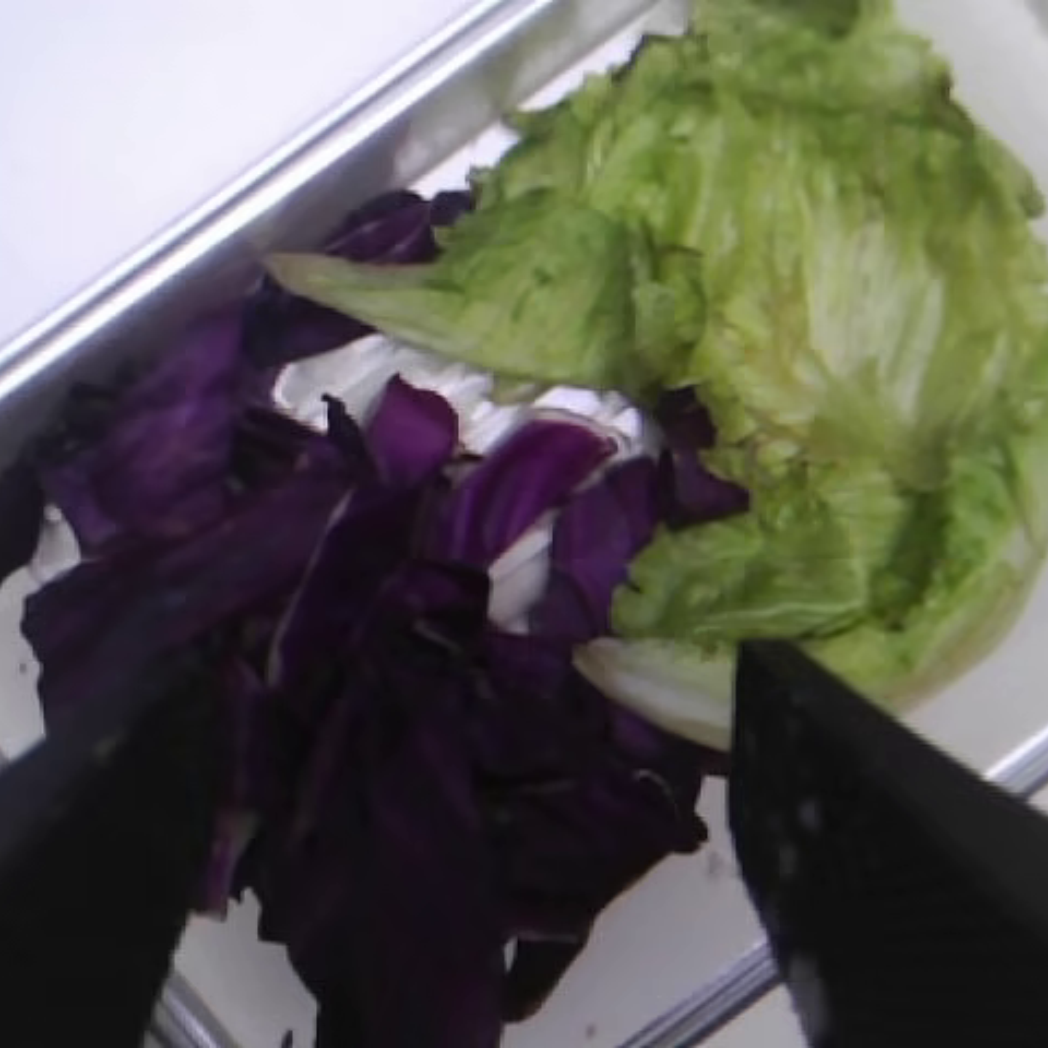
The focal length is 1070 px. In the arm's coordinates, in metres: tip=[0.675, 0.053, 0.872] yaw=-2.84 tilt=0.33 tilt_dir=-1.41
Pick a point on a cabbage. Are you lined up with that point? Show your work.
Cabbage: at (402, 723)
Going straight down, the gripper lands at: (455, 632)
Gap right in the picture ~ -0.009 m
Gap up in the picture ~ -0.015 m
Picture right, in the arm's axes = (cos(yaw), sin(yaw)) = (cos(-2.84), sin(-2.84)) = (-0.955, -0.297)
Picture up, in the arm's axes = (-sin(yaw), cos(yaw)) = (0.297, -0.955)
Move = gap right * picture right + gap up * picture up = -0.009 * (-0.955, -0.297) + (-0.015) * (0.297, -0.955) = (0.004, 0.017) m
New position = tip + move = (0.675, 0.053) + (0.004, 0.017) = (0.679, 0.070) m
Distance to move = sqrt(0.004**2 + 0.017**2) = 0.017 m
Lined up (within 0.02 m)? 0.017 < 0.02, so yes
